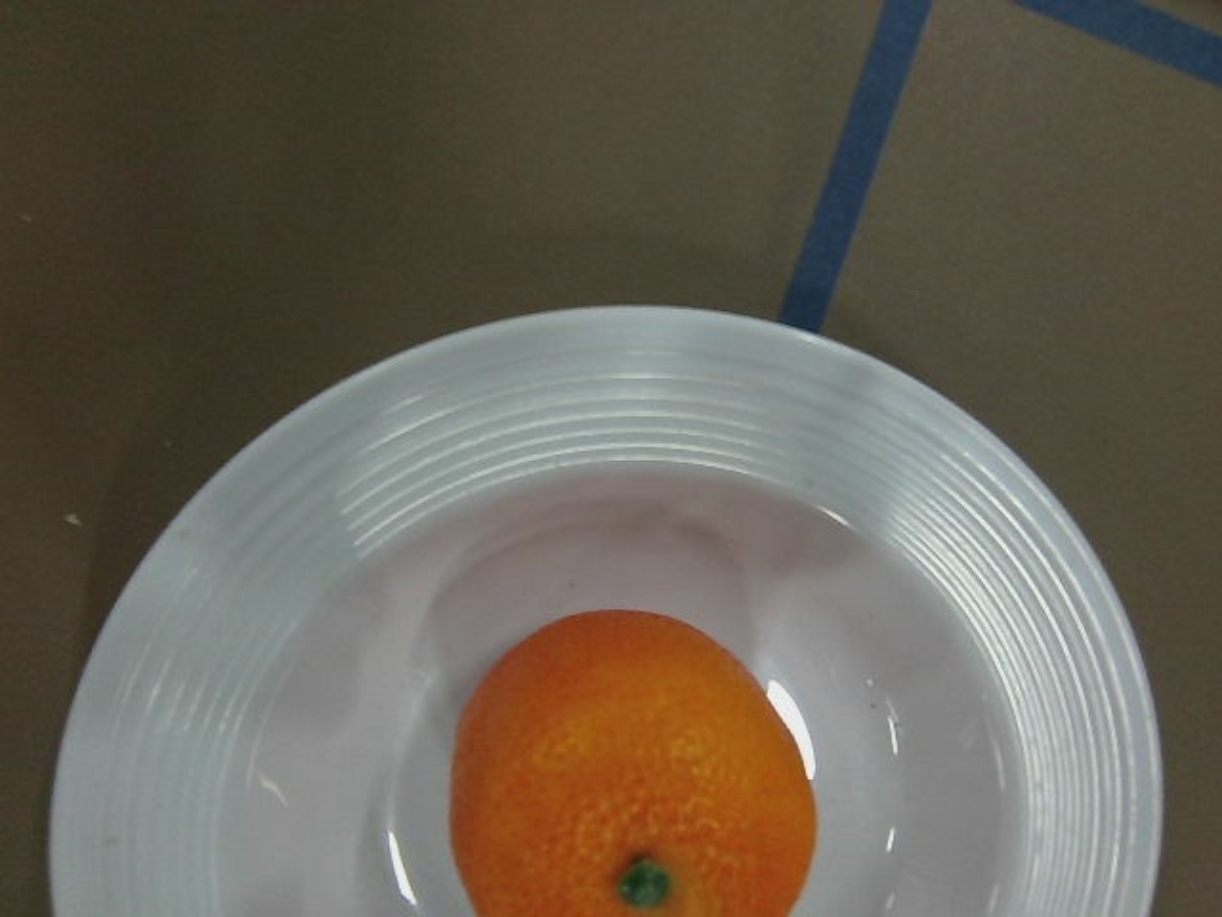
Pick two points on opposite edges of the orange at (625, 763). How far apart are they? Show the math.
Real size ≈ 6.3 cm
Opposite edges: (453, 763), (802, 763)
Size in the image = 802 − 453 = 349 px
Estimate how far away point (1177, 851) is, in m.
0.22
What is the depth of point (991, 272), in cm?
19.9
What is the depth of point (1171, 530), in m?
0.21
